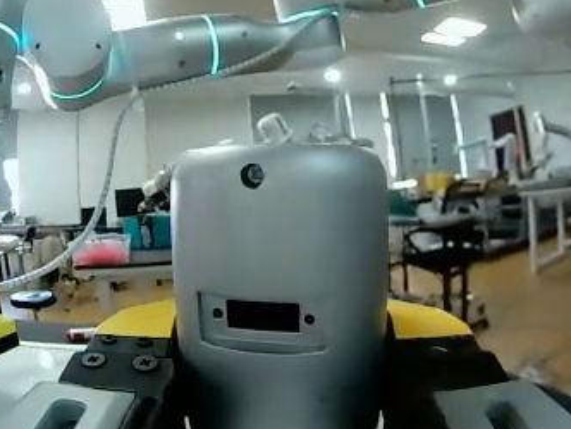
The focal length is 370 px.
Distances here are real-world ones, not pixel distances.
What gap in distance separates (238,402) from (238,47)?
0.46 m

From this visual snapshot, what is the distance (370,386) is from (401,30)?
4.16 m

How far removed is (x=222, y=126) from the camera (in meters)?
4.64

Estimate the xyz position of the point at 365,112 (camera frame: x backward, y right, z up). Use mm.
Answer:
(-4799, 1110, 1379)

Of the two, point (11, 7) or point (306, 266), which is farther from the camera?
point (11, 7)

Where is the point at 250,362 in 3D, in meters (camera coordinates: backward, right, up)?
(-0.078, -0.008, -0.034)

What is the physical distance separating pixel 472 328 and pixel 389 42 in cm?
326.6

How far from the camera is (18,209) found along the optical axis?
3.80 m

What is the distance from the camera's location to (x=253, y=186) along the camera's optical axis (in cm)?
7.5

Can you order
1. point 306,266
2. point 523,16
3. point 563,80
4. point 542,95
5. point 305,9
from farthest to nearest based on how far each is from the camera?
1. point 542,95
2. point 563,80
3. point 305,9
4. point 523,16
5. point 306,266

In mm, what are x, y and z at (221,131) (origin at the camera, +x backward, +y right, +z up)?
(-4626, -848, 1065)

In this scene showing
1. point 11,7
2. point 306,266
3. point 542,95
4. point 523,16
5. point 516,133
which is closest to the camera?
point 306,266

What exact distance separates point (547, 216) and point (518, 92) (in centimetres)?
205.6

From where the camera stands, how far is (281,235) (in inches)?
2.96

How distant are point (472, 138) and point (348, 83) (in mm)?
1937

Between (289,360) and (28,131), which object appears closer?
(289,360)

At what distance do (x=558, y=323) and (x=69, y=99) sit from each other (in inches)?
95.31

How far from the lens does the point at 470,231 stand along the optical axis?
2029 mm

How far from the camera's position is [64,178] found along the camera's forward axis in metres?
4.05

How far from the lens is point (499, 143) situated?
14.652ft

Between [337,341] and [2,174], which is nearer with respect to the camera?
[337,341]

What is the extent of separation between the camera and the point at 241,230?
3.02 inches

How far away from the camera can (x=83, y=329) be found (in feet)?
1.55
